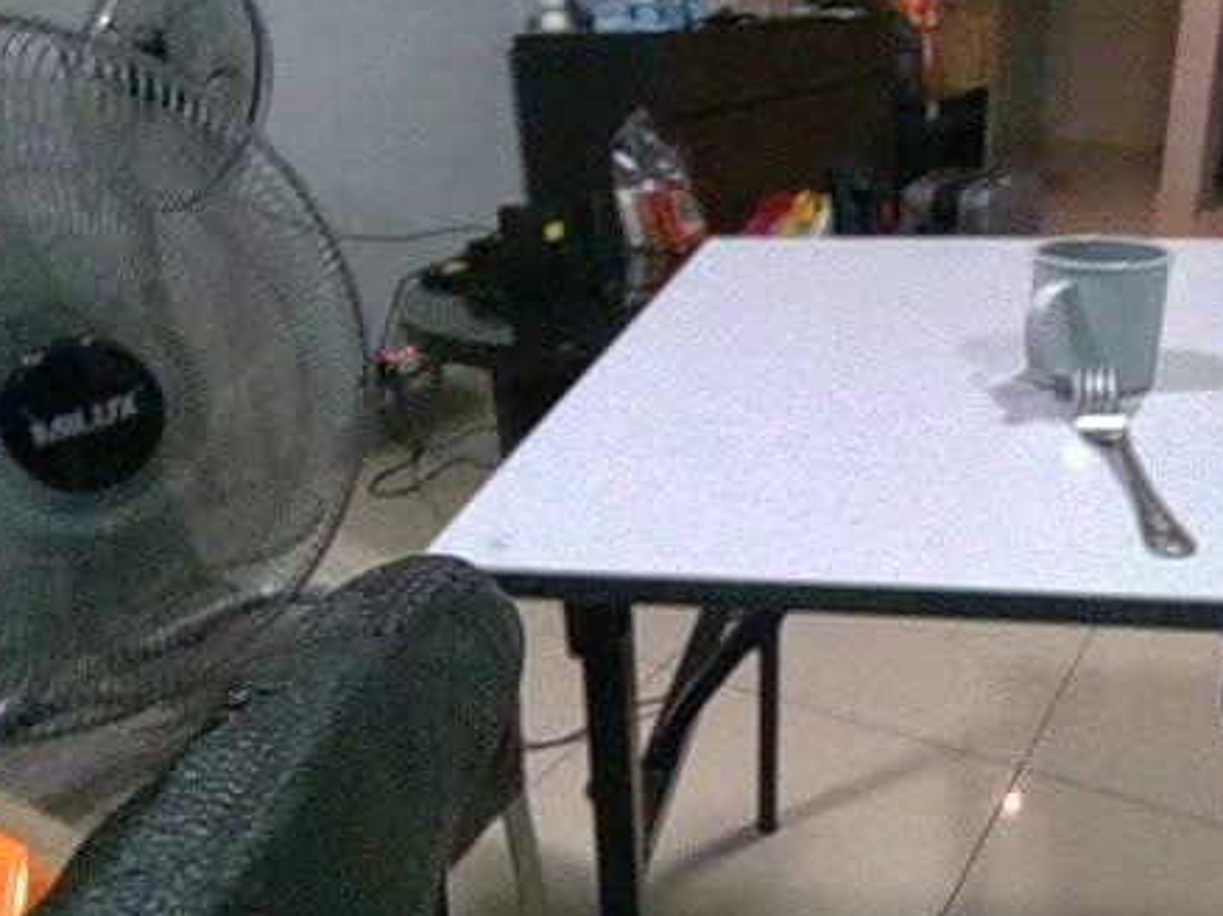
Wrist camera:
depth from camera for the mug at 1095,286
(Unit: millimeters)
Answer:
597 millimeters
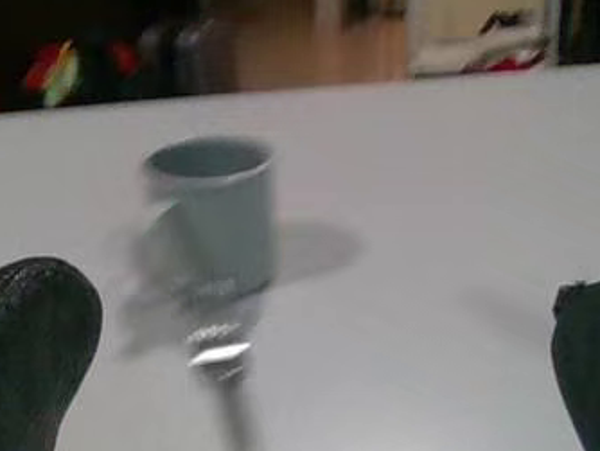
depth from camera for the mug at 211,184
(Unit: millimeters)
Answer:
391 millimeters
